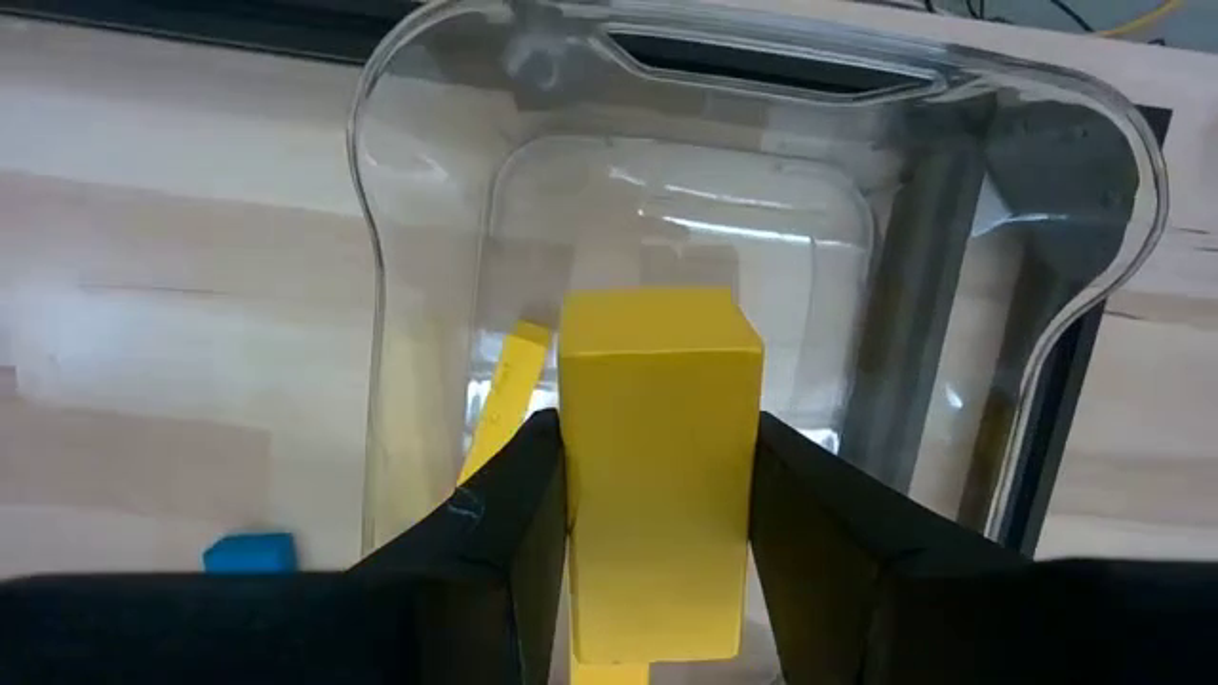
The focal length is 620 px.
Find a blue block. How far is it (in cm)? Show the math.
Position in the image: (248, 552)
Edge pixels: (204, 552), (294, 552)
Apparent span = 294 - 204 = 90 px
Physical span ~ 3.5 cm
Distance from the camera = focal length * physical span / apparent span = 620 * 3.5 / 90 = 24.1 cm
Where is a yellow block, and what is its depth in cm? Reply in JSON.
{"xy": [657, 345], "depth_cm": 9.3}
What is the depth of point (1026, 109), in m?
0.209
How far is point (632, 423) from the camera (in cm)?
9.4
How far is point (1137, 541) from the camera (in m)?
0.255
